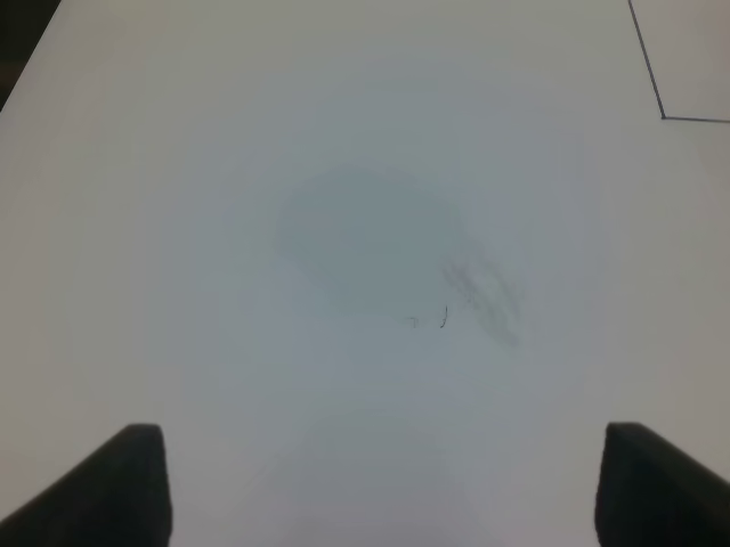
What distance separates the spot at pixel 618,529 from the camera, in centimetres? A rough figure will do. Tell me briefly.
Answer: The camera is 11 cm from the spot at pixel 618,529.
What's farther from the viewpoint: the spot at pixel 335,507 or the spot at pixel 341,54? Tell me briefly.
Answer: The spot at pixel 341,54 lies farther out.
I'd like the distance from the camera to the black rectangle @ 663,114. I need it in centimetres. A rough figure will do. Tell me briefly.
Answer: I'd estimate 49 cm.
Find how much deeper the spot at pixel 217,29 is than the spot at pixel 45,382 in this image. I need it in centimetres. A rough figure will do. Tell me briefly.
Answer: The gap is 17 cm.
